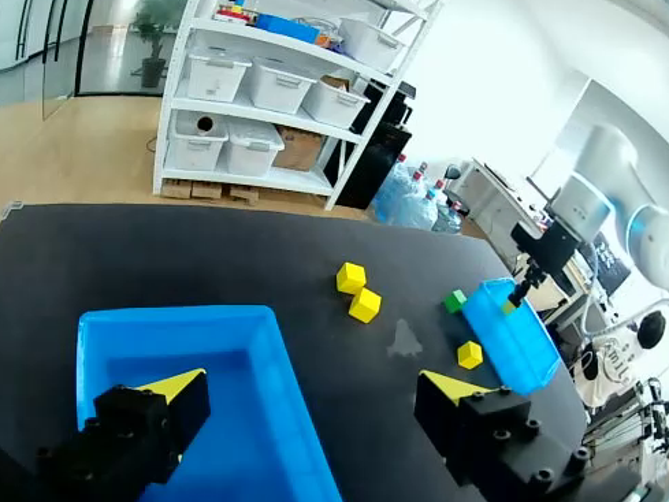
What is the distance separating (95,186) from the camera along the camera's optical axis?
1183 millimetres

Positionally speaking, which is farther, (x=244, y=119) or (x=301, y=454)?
(x=244, y=119)

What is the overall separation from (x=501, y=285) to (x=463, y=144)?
2.507 m

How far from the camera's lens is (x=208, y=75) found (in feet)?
3.459

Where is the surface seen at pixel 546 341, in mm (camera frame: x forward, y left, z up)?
(473, -461, -181)

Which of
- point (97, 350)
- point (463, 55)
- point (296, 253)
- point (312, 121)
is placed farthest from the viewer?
point (463, 55)

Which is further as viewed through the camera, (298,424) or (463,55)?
(463,55)

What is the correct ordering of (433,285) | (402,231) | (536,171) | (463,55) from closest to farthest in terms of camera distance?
(433,285) → (402,231) → (463,55) → (536,171)

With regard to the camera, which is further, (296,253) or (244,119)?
(244,119)

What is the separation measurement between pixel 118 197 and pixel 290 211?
3.422 feet

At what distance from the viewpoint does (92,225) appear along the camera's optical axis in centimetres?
28.1

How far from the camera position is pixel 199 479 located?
0.166m

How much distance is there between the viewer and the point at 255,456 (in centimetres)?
20.4

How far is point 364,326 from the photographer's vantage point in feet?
1.247

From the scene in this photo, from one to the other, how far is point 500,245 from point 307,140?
2.466 m

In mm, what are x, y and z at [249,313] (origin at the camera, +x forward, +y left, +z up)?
(236, 72, -54)

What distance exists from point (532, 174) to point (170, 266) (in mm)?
3866

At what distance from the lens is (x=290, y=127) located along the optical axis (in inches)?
62.76

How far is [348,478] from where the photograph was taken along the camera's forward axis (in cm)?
22.3

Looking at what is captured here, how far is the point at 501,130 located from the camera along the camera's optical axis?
255.6cm

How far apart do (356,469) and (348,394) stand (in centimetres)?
8.9

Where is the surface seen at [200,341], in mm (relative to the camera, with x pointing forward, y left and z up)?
(234, 122, -82)

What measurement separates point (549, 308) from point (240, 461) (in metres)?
2.176
